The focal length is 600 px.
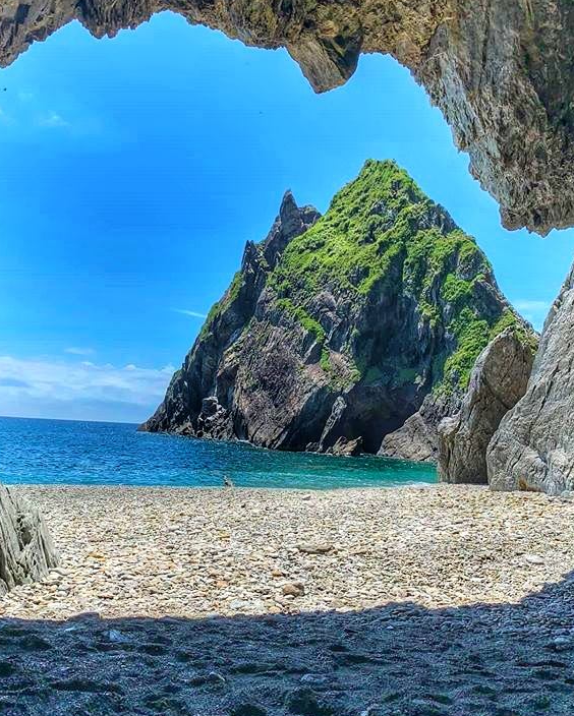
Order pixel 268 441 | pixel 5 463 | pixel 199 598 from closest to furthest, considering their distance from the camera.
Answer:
1. pixel 199 598
2. pixel 5 463
3. pixel 268 441

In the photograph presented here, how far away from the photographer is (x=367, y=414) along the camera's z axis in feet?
220

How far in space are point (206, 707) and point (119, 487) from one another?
69.6ft

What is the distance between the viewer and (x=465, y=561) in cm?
980

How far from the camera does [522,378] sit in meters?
23.0

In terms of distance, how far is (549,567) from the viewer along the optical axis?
9371 mm

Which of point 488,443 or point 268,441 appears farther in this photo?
point 268,441

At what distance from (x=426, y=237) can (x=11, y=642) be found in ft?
241

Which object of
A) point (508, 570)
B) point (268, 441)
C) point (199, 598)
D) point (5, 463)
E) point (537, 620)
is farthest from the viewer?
point (268, 441)

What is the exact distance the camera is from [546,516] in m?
13.5

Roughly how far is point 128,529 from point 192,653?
26.1ft

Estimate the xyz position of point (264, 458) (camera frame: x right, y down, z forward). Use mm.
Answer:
(-1901, 8382, 50123)

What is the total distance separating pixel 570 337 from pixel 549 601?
11.8 metres

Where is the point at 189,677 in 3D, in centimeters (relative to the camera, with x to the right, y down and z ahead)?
(-78, 257, 483)

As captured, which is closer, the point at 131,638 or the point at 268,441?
the point at 131,638

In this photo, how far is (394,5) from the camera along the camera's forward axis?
7844 millimetres

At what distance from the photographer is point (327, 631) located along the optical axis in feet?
21.4

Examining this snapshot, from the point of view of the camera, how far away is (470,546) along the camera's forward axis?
1068cm

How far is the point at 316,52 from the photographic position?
28.6 feet

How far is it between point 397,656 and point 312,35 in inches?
311

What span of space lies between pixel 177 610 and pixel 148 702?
10.2ft

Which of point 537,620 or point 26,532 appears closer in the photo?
point 537,620

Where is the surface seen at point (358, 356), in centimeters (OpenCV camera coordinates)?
(830, -16, 6912)
